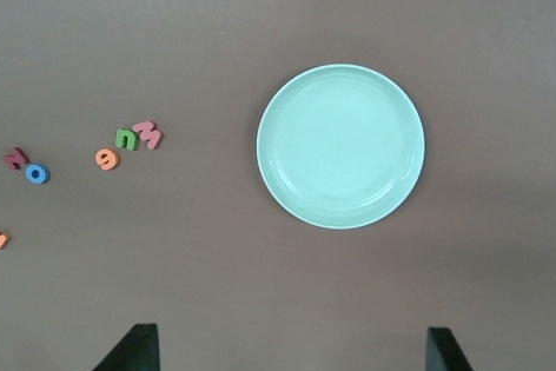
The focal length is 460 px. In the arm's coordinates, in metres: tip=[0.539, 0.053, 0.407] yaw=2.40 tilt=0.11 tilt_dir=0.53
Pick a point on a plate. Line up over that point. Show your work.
Plate: at (341, 131)
Where the gripper would land: (325, 148)
Gap right in the picture ≈ 0.019 m
Gap up in the picture ≈ 0.020 m
Picture right, in the arm's axes = (cos(yaw), sin(yaw)) = (cos(2.40), sin(2.40)) = (-0.737, 0.675)
Picture up, in the arm's axes = (-sin(yaw), cos(yaw)) = (-0.675, -0.737)
Move = gap right × picture right + gap up × picture up = 0.019 × (-0.737, 0.675) + 0.020 × (-0.675, -0.737) = (-0.028, -0.002) m
New position = tip + move = (0.539, 0.053) + (-0.028, -0.002) = (0.511, 0.051) m
Length of the move = √((-0.028)² + (-0.002)²) = 0.028 m
Already lined up (within 0.02 m)? 0.028 ≥ 0.02, so no
